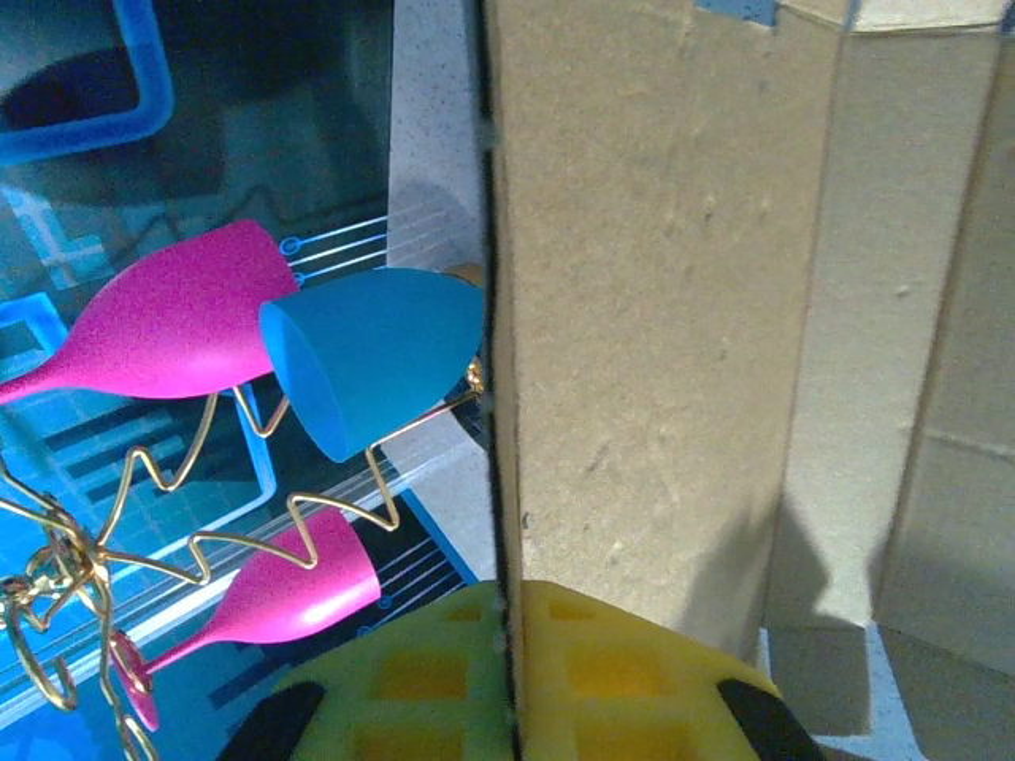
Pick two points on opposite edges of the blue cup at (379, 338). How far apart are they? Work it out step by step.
True span ≈ 7.4 cm
Endpoints: (358, 275), (408, 422)
Span in the image = sqrt((408 - 358)^2 + (422 - 275)^2) = 155 px
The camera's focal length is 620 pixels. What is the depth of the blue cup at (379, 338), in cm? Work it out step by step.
Depth = focal length * true span / span in the image = 620 * 7.4 / 155 = 29.6 cm
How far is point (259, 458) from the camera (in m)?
0.66
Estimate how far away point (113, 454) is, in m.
0.52
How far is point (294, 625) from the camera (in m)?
0.44
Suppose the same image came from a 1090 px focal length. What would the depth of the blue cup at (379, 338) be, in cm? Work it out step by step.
Depth = focal length * true span / span in the image = 1090 * 7.4 / 155 = 52.0 cm
